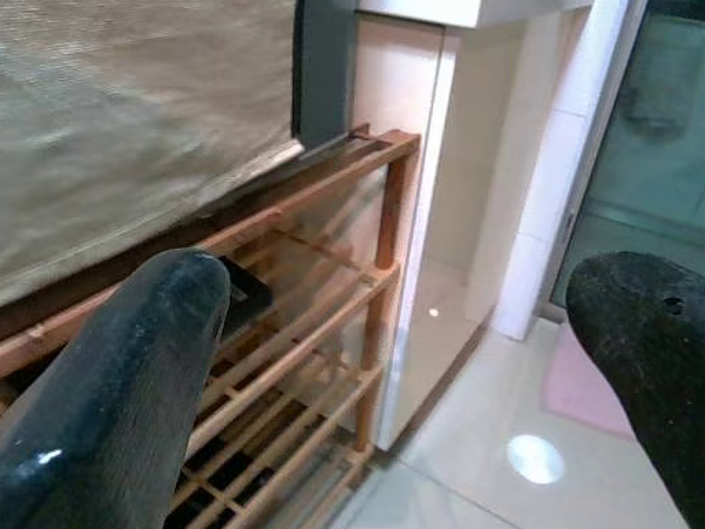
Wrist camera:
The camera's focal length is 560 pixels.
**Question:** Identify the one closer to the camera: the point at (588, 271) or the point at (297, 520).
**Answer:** the point at (588, 271)

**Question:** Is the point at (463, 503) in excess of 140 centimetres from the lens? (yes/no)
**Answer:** no

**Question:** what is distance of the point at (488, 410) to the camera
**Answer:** 109 centimetres

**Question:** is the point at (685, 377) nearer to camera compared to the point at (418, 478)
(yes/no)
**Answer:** yes

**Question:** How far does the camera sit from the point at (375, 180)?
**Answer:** 68 centimetres

